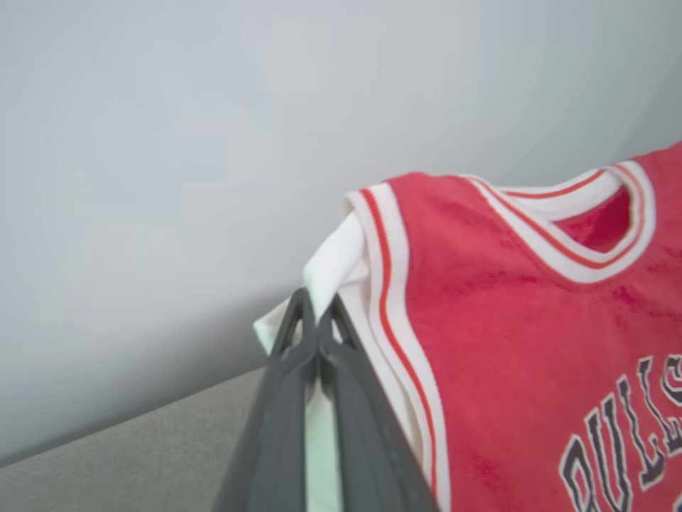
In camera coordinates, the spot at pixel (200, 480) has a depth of 219 mm.
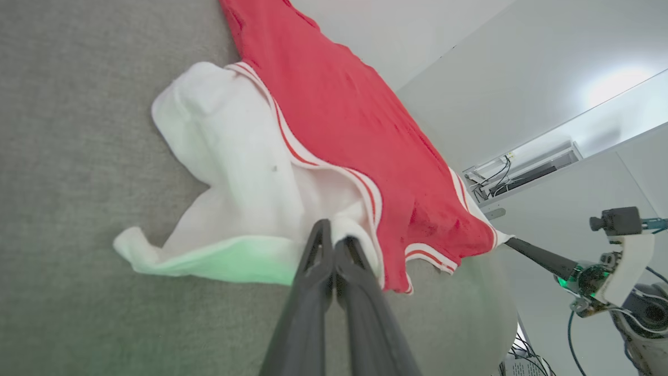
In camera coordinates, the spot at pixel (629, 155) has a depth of 922 mm.
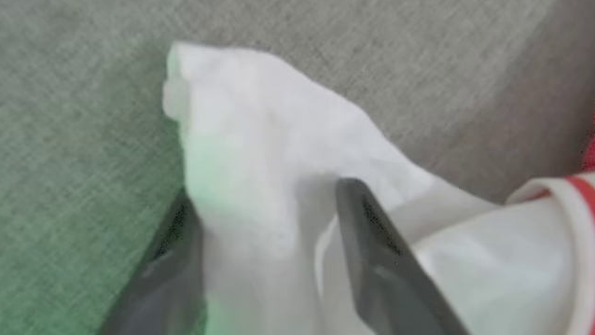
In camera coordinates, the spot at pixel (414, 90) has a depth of 132 mm.
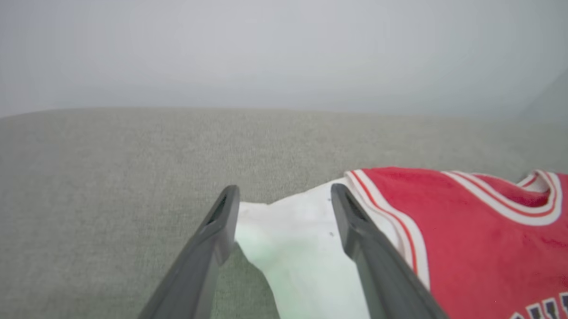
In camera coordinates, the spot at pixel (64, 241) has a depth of 189 mm.
